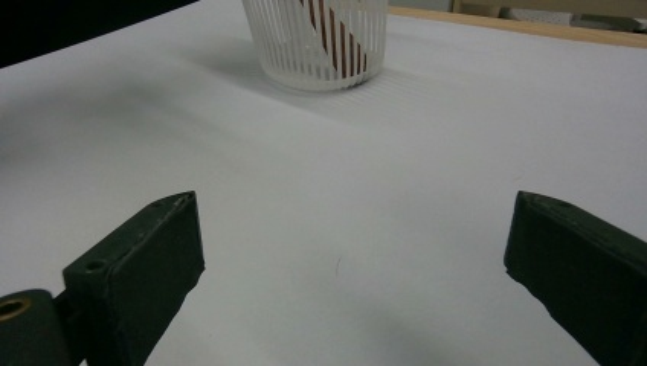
Operator: The spot at (292, 189) or the spot at (479, 328), which one's closer?
Robot: the spot at (479, 328)
Operator: How far into the scene is the spot at (446, 348), counting from the camera?
Robot: 0.13 m
Operator: Check which of the spot at (136, 153) and the spot at (469, 314) is farther from the camera.
Robot: the spot at (136, 153)
Operator: Find the distance between the spot at (446, 348) and the spot at (136, 153).
Robot: 0.25 m
Operator: How far away from the viewer does the spot at (466, 46) sit?
Robot: 0.34 m
